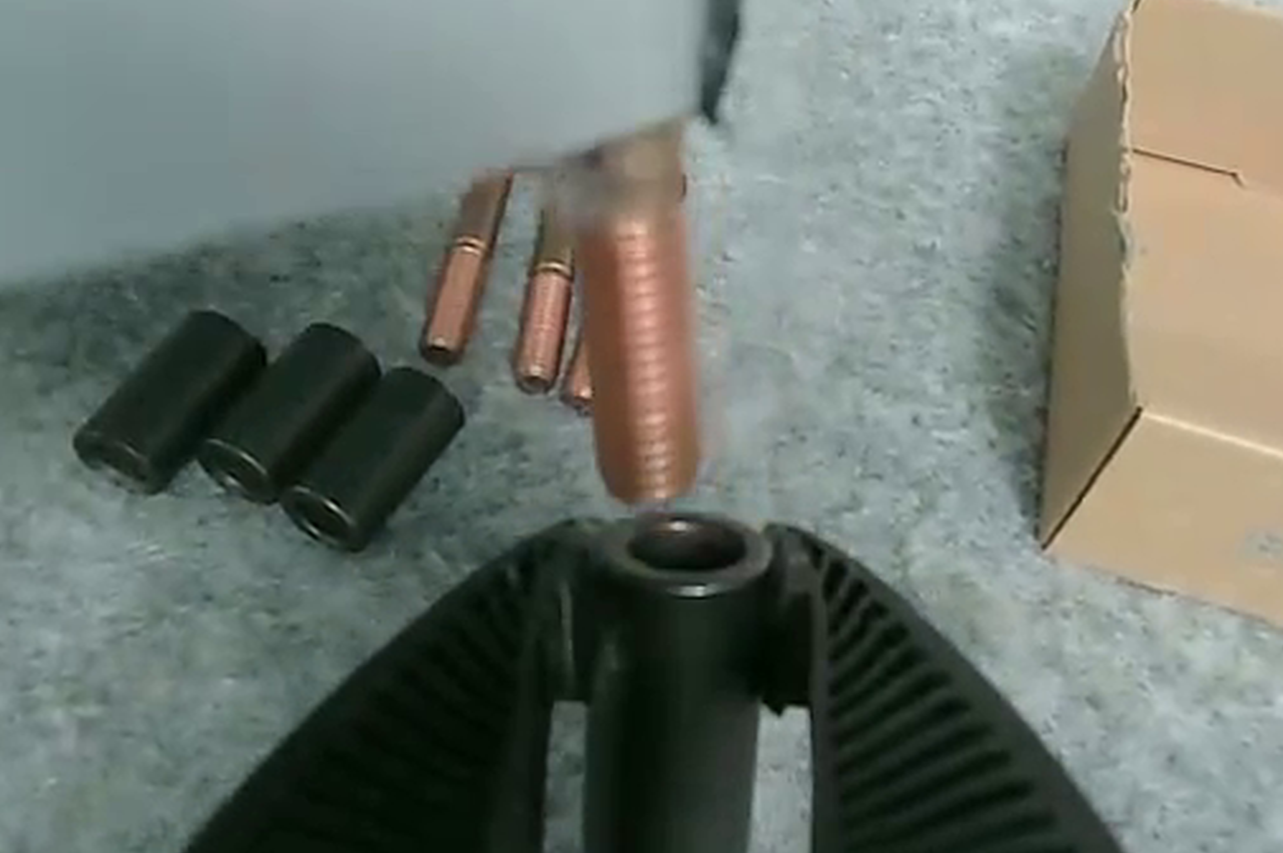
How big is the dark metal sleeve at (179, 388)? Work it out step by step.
True size ≈ 3.5 cm
Endpoints: (112, 470), (234, 323)
Size in the image = √((234 - 112)² + (470 - 323)²) = 191 px
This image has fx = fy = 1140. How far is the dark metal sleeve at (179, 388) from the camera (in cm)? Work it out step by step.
Distance from the camera = focal length × true size / size in the image = 1140 × 3.5 / 191 = 20.9 cm
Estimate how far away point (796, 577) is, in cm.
11.9
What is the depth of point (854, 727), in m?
0.096
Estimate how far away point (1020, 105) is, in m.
0.344
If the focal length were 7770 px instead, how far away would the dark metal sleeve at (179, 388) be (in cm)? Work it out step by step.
Distance from the camera = focal length × true size / size in the image = 7770 × 3.5 / 191 = 142.4 cm
